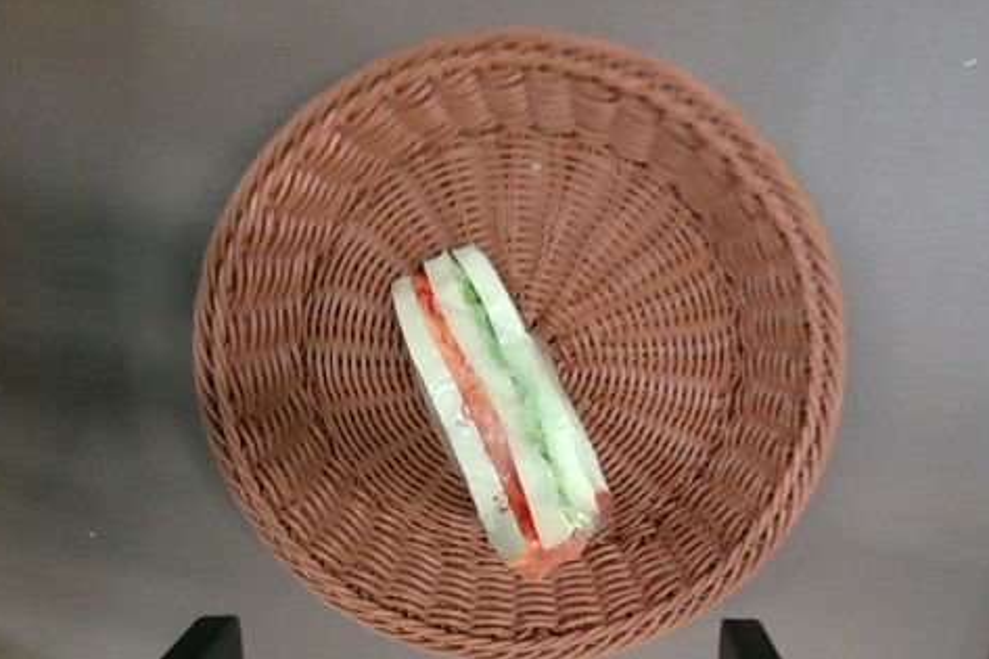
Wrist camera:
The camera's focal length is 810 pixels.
you're the gripper. is the sandwich at (515,438) less than 0.08 metres from your fingertips?
a. No b. Yes
a.
Does the round reddish-brown basket at (655,243) lie closer than 0.2 metres to the tips of the claw?
a. Yes b. No
b.
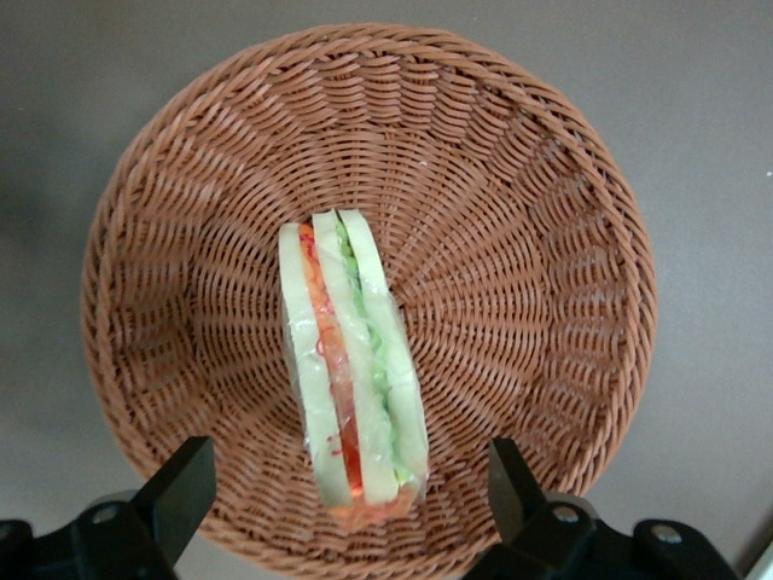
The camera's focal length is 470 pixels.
you're the gripper. is the round reddish-brown basket at (498,204) less than 0.091 metres from your fingertips?
a. No b. Yes
a.
Does the sandwich at (353,373) lie closer than 0.018 metres to the tips of the claw?
a. No b. Yes
a.
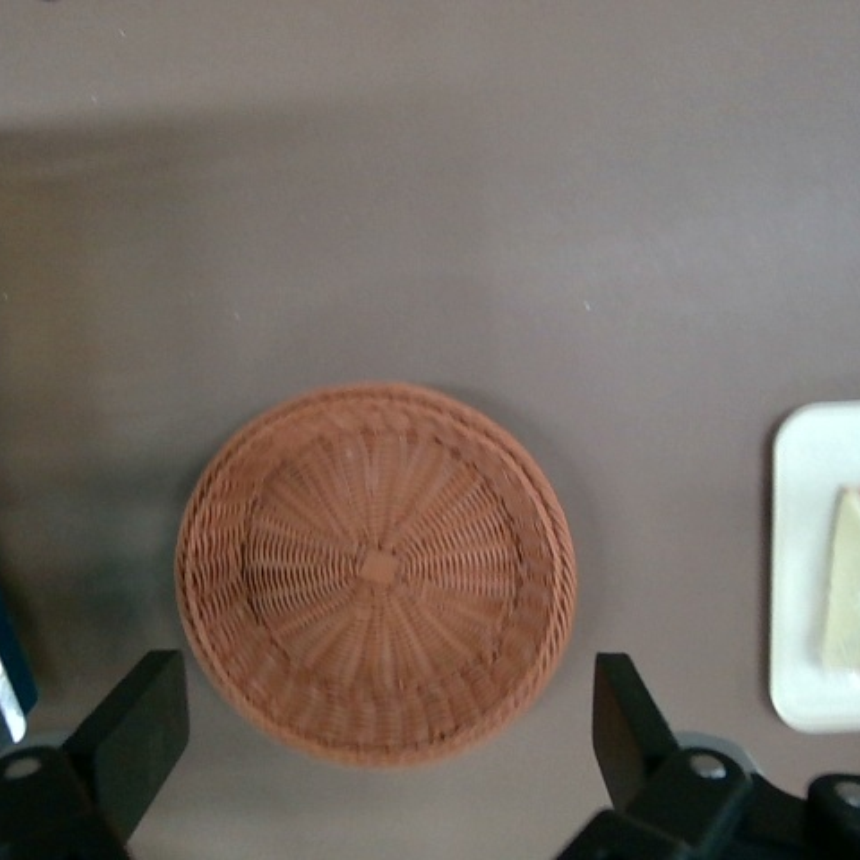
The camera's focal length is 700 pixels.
you're the gripper. is the round reddish-brown basket at (377,581) less than 0.7 metres from your fingertips?
a. No b. Yes
b.
